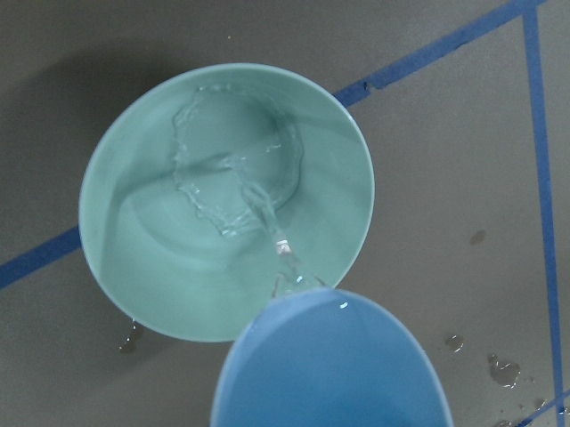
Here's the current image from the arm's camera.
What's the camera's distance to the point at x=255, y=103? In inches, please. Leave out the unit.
7.2
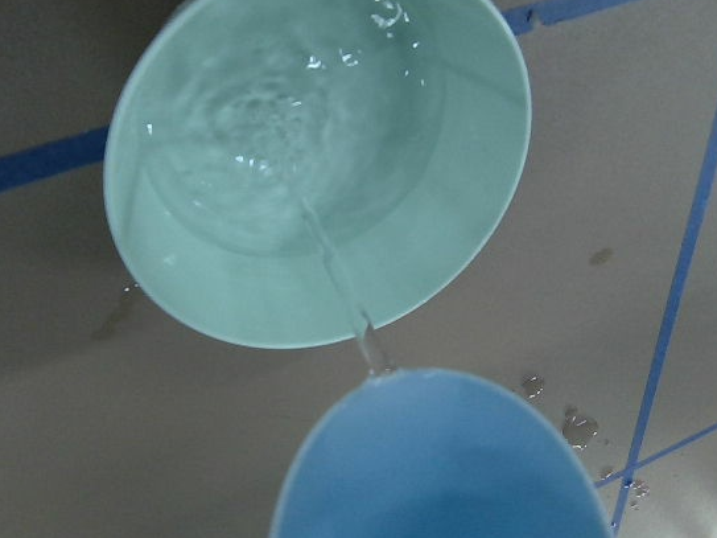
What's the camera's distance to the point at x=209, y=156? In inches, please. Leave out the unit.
7.5
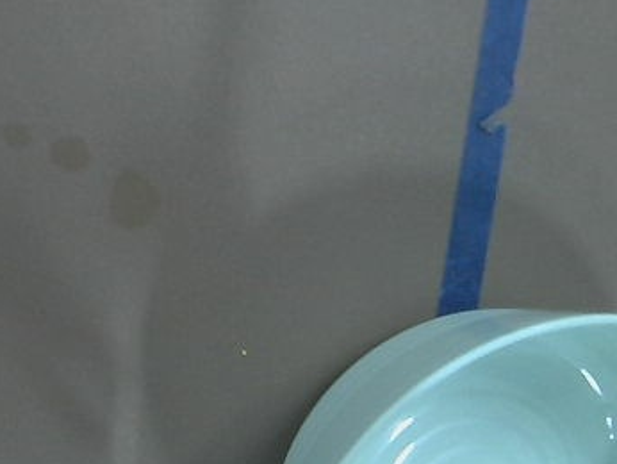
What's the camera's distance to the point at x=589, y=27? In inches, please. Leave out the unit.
7.5
